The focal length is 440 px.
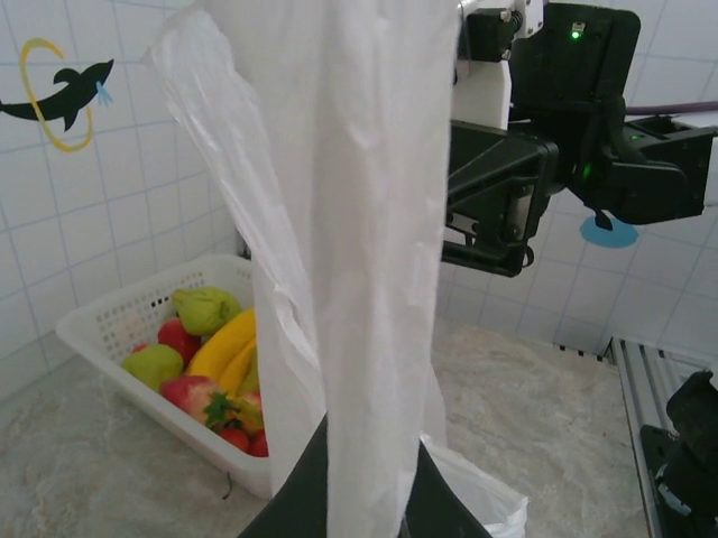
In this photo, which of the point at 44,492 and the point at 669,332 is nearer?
the point at 44,492

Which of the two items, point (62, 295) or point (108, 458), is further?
point (62, 295)

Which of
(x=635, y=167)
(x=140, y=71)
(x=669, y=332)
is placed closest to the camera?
(x=635, y=167)

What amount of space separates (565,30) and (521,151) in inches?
4.38

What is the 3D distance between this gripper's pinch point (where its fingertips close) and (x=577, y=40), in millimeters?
258

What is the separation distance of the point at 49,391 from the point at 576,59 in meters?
0.655

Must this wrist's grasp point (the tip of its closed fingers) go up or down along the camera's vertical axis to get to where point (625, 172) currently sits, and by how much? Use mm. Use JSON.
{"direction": "up", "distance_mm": 94}

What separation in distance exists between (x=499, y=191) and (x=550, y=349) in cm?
59.2

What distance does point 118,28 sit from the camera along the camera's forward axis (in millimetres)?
577

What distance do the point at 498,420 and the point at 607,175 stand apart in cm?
39.0

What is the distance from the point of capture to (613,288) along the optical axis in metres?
0.728

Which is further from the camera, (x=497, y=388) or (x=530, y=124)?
(x=497, y=388)

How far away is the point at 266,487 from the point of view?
0.061 m

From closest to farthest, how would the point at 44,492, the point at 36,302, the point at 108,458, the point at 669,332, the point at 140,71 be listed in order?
the point at 44,492, the point at 108,458, the point at 36,302, the point at 140,71, the point at 669,332

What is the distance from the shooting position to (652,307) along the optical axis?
0.717 m

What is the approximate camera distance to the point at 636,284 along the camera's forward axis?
0.711 metres

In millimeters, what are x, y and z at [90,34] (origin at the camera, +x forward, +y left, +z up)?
(546, 336, 298)

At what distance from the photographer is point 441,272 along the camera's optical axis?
0.834 m

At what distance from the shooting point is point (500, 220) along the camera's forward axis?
20.7 cm

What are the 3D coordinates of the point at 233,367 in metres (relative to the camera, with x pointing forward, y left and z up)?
(0.543, 0.153, -0.118)

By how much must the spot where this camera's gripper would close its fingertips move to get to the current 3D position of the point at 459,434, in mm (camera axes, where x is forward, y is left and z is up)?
(447, -125, -169)

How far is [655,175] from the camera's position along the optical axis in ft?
0.884

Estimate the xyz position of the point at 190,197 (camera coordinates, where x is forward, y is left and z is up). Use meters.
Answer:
(0.780, 0.298, 0.130)

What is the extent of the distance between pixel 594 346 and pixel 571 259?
172 mm

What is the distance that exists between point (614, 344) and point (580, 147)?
0.587 metres

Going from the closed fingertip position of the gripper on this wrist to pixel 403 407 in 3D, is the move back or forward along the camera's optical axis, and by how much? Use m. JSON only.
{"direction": "back", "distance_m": 0.018}

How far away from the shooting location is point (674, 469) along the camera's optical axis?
0.463 meters
